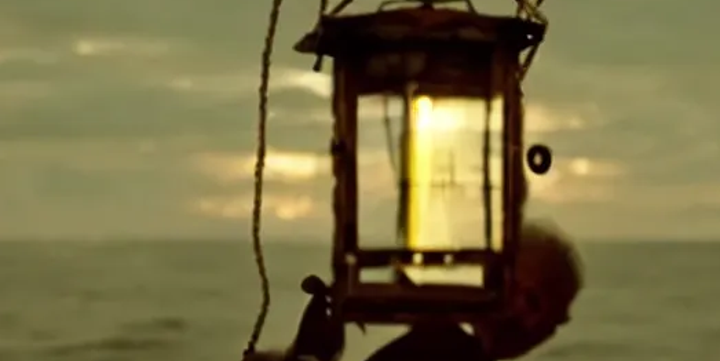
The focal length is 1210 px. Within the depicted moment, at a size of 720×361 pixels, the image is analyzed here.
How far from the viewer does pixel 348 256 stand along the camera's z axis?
1391mm

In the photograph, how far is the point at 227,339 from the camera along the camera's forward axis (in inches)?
840

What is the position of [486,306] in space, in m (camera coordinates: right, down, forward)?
(0.14, 0.14, 1.38)

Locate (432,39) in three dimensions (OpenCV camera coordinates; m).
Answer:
(0.08, -0.16, 1.40)

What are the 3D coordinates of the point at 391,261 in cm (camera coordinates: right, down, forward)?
(4, 9, 140)

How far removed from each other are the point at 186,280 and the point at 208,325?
1722cm

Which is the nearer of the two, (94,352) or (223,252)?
(94,352)

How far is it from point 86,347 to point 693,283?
26.9 m

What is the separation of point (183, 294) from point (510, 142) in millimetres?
32359

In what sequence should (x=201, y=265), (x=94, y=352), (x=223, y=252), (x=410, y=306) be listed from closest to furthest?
1. (x=410, y=306)
2. (x=94, y=352)
3. (x=201, y=265)
4. (x=223, y=252)

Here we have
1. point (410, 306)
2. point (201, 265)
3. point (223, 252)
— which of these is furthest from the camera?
point (223, 252)

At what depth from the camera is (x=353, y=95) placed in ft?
4.69

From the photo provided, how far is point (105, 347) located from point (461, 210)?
19.1 metres

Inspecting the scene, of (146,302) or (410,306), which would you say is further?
(146,302)

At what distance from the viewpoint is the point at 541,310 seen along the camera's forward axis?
4.87 ft

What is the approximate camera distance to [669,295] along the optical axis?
34.5 metres

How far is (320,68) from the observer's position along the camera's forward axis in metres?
1.58

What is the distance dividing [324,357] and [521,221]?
0.31m

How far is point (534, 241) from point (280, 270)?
4299cm

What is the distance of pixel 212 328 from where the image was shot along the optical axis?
76.2ft

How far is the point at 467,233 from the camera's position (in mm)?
1405

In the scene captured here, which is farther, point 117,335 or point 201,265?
point 201,265

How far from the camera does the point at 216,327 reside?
23530mm
